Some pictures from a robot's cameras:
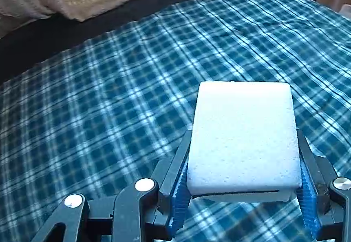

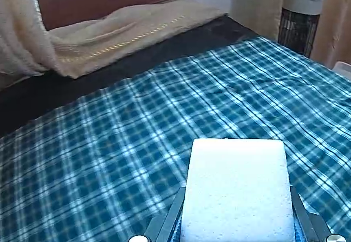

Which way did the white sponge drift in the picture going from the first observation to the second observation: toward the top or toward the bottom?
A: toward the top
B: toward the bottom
B
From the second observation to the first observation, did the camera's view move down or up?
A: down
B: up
A
